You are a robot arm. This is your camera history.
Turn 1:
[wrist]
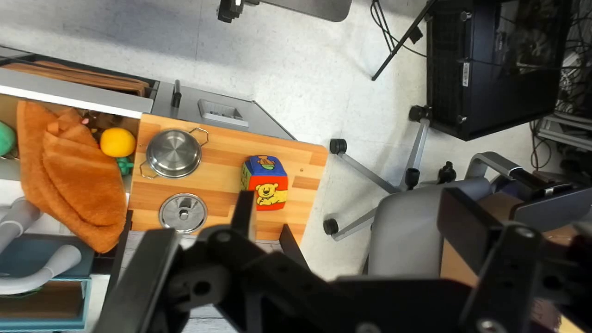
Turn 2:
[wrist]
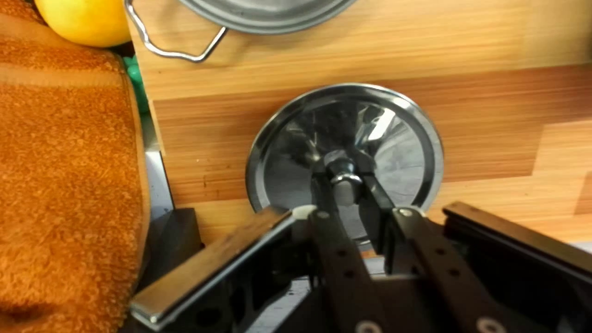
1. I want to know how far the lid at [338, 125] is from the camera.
That's 168mm.
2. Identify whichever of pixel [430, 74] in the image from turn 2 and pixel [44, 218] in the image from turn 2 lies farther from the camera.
That's pixel [430, 74] in the image from turn 2.
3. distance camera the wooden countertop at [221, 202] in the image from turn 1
Around 732mm.
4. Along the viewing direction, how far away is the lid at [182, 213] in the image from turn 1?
Roughly 709mm from the viewpoint.
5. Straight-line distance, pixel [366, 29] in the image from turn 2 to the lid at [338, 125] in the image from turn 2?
I get 48mm.
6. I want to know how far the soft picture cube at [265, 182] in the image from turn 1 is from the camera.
624mm or so.
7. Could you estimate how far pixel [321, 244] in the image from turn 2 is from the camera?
Estimated at 108mm.
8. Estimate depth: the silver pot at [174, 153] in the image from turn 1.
Its depth is about 629mm.
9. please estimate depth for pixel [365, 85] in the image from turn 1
Pixel [365, 85] in the image from turn 1 sits about 1487mm away.
